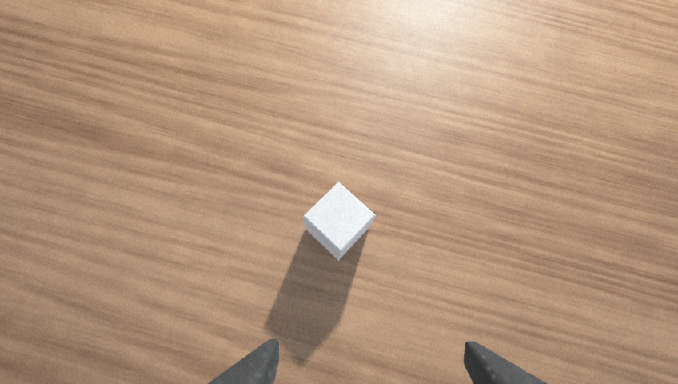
Tell me the depth offset from point (227, 282) to point (523, 7). I need it in centimeters.
roughly 11.6 centimeters

is the cube at (338, 220) closer than 10 centimeters to the camera
no

Estimate depth: point (9, 218). I need it in centimeters.
roughly 29.1 centimeters

what's the real distance point (227, 282) to point (484, 327)
I need it in centimeters.
roughly 20.6 centimeters

How far apart, point to point, are point (9, 218) and the cube at (338, 220), in centimeters?
roughly 27.0 centimeters

Is it point (4, 24) or point (484, 327) that's closer to the camera?
point (484, 327)

Estimate how far from the lens point (247, 267) is. I need it in centimeters.
roughly 28.7 centimeters

how far apart point (247, 267) and point (4, 24)
I need it in centimeters.
roughly 35.3 centimeters

